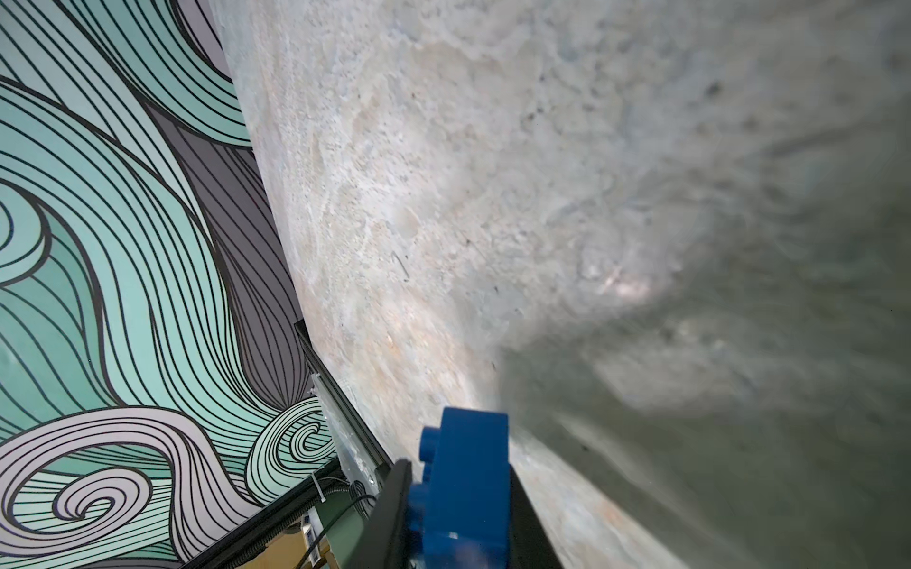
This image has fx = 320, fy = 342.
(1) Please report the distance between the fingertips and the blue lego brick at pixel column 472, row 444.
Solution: 20 millimeters.
